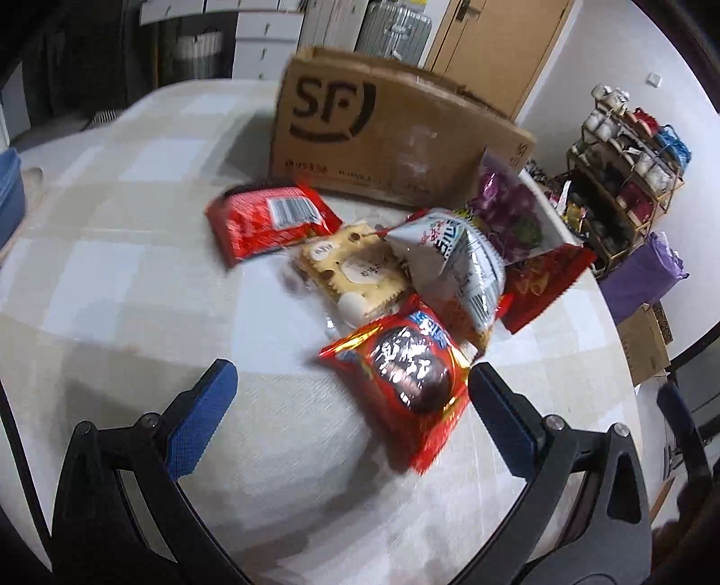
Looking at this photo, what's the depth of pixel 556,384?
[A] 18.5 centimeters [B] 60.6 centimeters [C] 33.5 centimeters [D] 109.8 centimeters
A
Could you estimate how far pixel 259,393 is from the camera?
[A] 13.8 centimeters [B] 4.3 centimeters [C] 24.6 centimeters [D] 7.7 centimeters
A
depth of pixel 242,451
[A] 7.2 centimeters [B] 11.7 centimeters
B
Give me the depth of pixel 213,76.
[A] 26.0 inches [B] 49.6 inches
B
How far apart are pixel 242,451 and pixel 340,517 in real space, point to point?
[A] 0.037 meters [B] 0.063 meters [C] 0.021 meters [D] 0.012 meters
B
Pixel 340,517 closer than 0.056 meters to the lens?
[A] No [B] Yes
A
